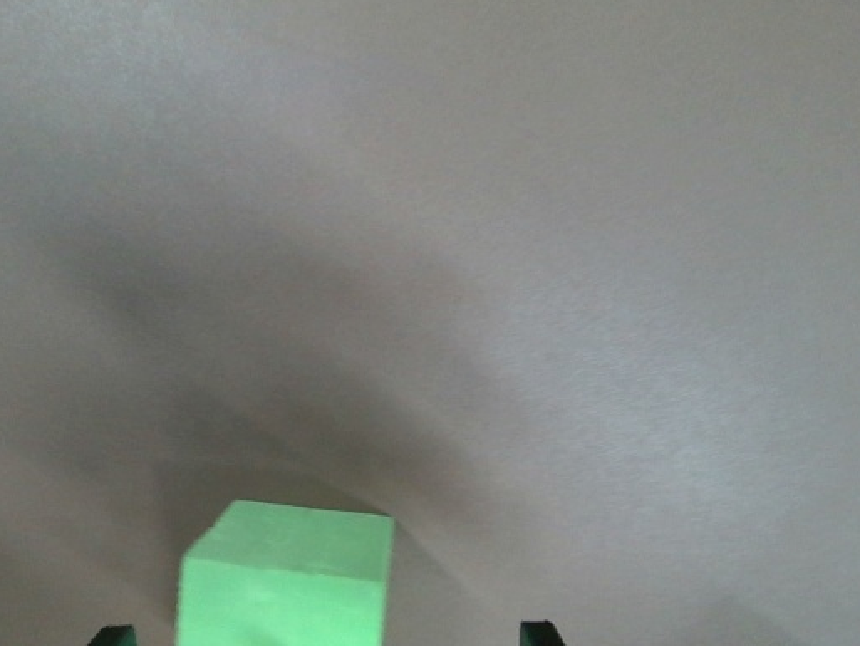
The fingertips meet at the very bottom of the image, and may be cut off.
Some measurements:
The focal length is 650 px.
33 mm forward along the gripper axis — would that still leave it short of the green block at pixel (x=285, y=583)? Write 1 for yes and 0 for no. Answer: 0
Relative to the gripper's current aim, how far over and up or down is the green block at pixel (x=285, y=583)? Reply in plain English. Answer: For the TCP to aim directly at the green block at pixel (x=285, y=583), the required in-plane correction is 13 mm left and 4 mm up.
